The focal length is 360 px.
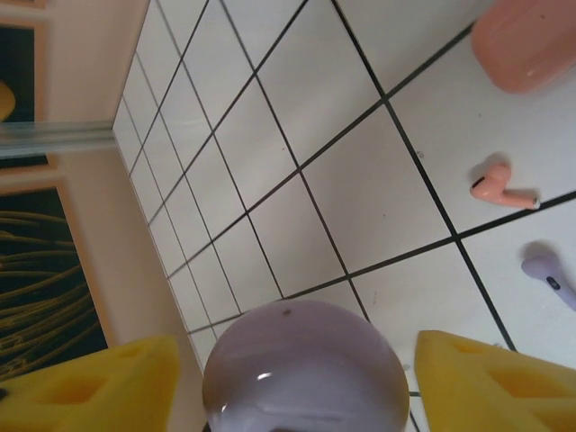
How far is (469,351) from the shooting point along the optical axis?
0.249 feet

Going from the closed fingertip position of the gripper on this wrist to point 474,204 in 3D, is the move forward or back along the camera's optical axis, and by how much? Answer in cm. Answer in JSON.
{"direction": "forward", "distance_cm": 11.2}

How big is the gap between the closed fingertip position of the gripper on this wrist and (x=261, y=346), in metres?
0.02

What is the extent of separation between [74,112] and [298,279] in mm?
550

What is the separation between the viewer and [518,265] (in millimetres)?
195

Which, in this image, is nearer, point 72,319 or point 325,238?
point 325,238

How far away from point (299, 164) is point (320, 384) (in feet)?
0.82

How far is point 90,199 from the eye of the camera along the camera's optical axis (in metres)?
0.66

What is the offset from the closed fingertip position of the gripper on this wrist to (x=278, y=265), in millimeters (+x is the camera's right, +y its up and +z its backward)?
(-11, -13, -270)

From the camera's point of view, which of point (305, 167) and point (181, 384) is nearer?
point (305, 167)

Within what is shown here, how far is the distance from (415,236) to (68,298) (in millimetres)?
580

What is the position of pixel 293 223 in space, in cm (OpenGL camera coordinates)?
(0.6, -0.4, -33.1)

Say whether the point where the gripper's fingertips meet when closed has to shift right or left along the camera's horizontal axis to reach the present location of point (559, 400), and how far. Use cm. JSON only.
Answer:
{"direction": "right", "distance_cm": 4.3}

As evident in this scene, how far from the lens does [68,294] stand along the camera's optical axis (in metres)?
0.59

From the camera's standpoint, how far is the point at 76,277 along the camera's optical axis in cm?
60.1

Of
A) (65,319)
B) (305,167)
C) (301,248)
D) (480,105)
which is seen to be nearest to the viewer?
(480,105)

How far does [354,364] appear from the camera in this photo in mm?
72

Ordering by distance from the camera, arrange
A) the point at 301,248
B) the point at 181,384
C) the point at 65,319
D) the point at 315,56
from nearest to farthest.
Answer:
the point at 315,56, the point at 301,248, the point at 65,319, the point at 181,384

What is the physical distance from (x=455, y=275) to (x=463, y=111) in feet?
0.33

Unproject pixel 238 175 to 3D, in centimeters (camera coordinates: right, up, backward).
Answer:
(-5.2, 4.8, -38.0)

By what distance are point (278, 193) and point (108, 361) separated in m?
0.27

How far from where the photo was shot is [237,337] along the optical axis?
0.264 feet

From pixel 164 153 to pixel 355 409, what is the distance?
0.50 metres

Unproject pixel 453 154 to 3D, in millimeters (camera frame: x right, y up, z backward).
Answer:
(97, 39, -208)

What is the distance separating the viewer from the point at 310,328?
3.03 inches

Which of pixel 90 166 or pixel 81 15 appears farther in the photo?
pixel 90 166

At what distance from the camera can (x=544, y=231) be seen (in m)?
0.18
